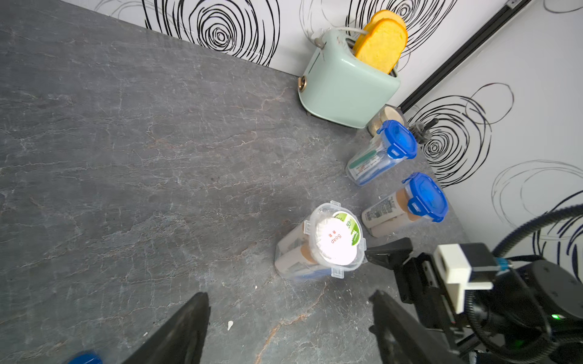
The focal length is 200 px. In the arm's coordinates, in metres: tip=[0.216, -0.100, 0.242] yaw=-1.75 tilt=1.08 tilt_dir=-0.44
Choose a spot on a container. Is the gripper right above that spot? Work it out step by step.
Container: at (417, 202)
Spot straight below the gripper: (213, 311)
Error right in the image ≈ 0.291 m
Error up in the image ≈ 0.153 m
Image right, in the arm's axes = (cos(yaw), sin(yaw)) = (cos(-1.75), sin(-1.75)) = (-0.178, -0.984)
Image up, in the arm's axes = (-sin(yaw), cos(yaw)) = (0.984, -0.178)
Move = error right · image right + error up · image up = 0.291 · (-0.178, -0.984) + 0.153 · (0.984, -0.178) = (0.099, -0.314) m
Goal = tip + move = (0.216, -0.100) + (0.099, -0.314) = (0.315, -0.414) m
Length of the move = √(0.099² + (-0.314)²) = 0.329 m
Lined up (within 0.02 m)? 0.329 ≥ 0.02, so no
